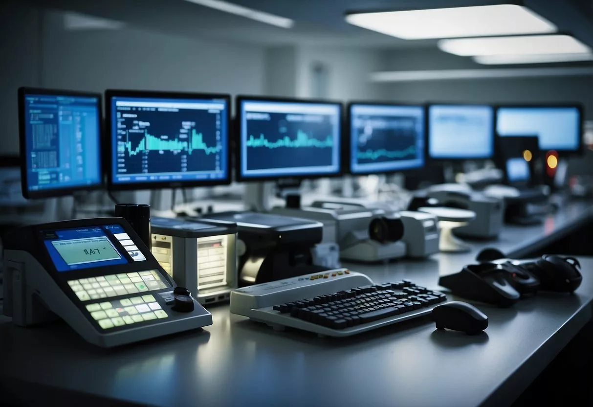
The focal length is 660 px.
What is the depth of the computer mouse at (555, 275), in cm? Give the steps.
Edge pixels: (529, 266), (580, 266)
True size ≈ 13.4 cm
Apparent size = 580 − 529 = 51 px
Depth = focal length × true size ÷ apparent size = 660 × 13.4 ÷ 51 = 173.4 cm
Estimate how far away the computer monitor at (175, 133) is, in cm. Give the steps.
Edge pixels: (105, 139), (230, 139)
True size ≈ 36.0 cm
Apparent size = 230 − 105 = 125 px
Depth = focal length × true size ÷ apparent size = 660 × 36.0 ÷ 125 = 190.1 cm
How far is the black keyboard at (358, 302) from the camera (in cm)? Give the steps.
Edge pixels: (273, 309), (445, 296)
True size ≈ 36.1 cm
Apparent size = √((445 − 273)² + (309 − 296)²) = 172 px
Depth = focal length × true size ÷ apparent size = 660 × 36.1 ÷ 172 = 138.5 cm
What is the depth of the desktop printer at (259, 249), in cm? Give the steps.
Edge pixels: (203, 216), (326, 269)
True size ≈ 34.6 cm
Apparent size = √((326 − 203)² + (269 − 216)²) = 134 px
Depth = focal length × true size ÷ apparent size = 660 × 34.6 ÷ 134 = 170.4 cm
